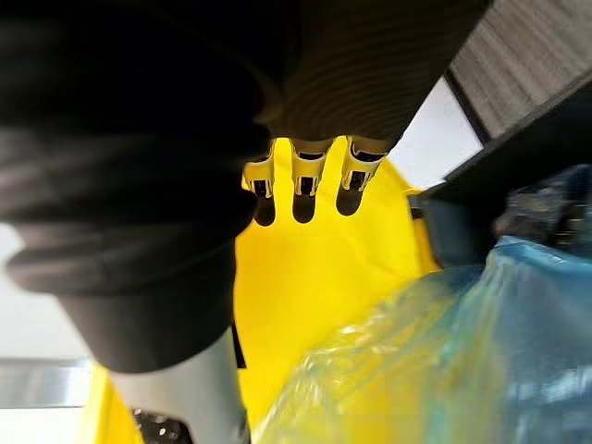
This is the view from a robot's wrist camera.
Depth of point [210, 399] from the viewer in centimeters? Roughly 7.3 cm from the viewpoint.
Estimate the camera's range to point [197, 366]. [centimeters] Roughly 6.8 cm from the viewpoint.
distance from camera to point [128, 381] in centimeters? Somewhere near 6.5 cm.
